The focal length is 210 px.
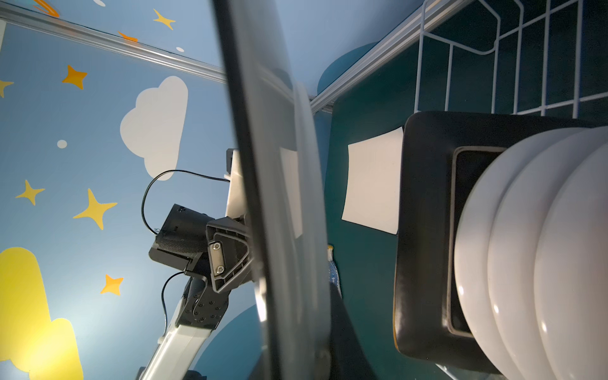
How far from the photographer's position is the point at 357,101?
661mm

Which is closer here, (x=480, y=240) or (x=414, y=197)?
(x=480, y=240)

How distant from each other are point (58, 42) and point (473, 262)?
100.2cm

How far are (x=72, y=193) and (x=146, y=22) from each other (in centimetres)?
48.3

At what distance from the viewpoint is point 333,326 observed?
0.07m

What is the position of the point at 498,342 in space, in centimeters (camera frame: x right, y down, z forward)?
(13.3, 11.0, 14.7)

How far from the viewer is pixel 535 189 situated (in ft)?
0.45

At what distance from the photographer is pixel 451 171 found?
0.569ft

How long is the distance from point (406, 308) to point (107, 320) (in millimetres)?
850

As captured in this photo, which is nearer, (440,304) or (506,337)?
(506,337)

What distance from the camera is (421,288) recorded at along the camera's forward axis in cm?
17.4

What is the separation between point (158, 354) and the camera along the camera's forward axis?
33.2 cm

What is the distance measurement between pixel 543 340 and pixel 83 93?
964 millimetres

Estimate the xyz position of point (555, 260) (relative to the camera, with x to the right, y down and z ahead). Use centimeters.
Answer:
(14.0, 4.6, 11.9)

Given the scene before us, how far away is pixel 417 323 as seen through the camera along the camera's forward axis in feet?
0.57

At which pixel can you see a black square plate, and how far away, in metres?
(424, 230), 0.176 metres

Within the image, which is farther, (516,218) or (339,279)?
(339,279)

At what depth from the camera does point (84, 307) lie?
1.976ft
